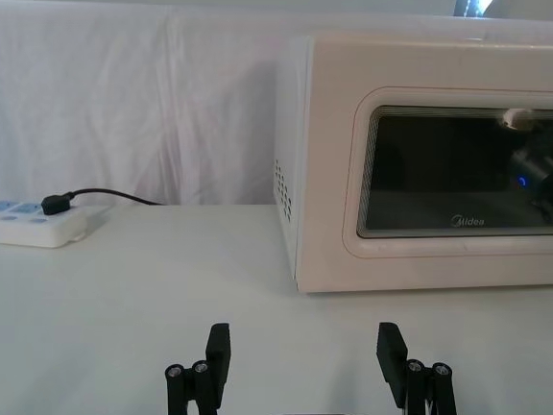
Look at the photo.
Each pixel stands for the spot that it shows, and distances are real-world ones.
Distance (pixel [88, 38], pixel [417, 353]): 25.0 in
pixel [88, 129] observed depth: 25.5 in
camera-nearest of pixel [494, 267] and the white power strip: pixel [494, 267]
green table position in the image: green table not visible
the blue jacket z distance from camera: not in this picture
